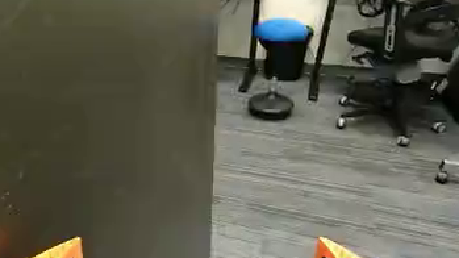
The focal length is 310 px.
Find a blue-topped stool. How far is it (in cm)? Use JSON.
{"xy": [284, 37], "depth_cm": 179.7}
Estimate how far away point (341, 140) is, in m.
1.921
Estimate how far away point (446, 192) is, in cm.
151.1
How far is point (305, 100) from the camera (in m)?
2.368
